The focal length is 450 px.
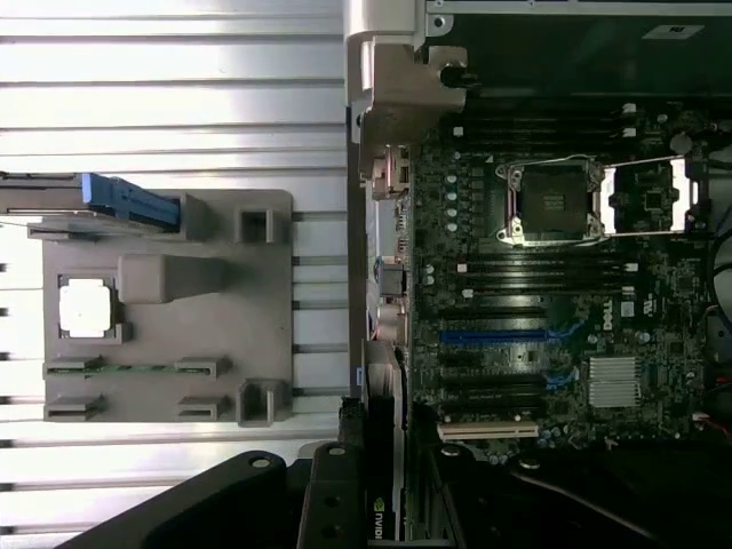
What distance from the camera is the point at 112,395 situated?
1.307 ft

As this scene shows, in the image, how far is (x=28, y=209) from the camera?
247 mm

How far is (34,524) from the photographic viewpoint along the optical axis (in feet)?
1.338

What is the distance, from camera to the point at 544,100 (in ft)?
1.274

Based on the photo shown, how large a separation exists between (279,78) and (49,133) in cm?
21.2

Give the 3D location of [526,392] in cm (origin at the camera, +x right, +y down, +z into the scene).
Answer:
(14.3, 10.0, 39.8)

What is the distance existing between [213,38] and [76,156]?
163mm

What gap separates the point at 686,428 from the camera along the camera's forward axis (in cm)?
40.6

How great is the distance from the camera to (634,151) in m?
0.395

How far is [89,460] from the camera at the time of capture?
0.407 metres

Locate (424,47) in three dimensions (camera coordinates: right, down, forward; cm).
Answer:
(3.3, -12.9, 24.9)

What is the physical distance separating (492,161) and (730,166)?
8.98 inches

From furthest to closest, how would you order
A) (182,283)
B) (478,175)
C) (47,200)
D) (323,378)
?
(323,378) → (478,175) → (182,283) → (47,200)

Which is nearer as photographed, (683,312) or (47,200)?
(47,200)

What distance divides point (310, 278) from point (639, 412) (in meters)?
0.322

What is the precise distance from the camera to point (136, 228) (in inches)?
12.90

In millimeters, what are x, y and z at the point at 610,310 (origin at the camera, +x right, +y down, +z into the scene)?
(219, 27, 399)

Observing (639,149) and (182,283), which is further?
(639,149)

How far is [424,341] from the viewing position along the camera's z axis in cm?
39.5

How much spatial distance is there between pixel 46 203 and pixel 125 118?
188 mm

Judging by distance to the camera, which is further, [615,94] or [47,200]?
[615,94]

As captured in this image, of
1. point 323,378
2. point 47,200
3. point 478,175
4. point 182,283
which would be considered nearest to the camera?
point 47,200

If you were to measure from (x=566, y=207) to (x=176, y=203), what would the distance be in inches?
12.96
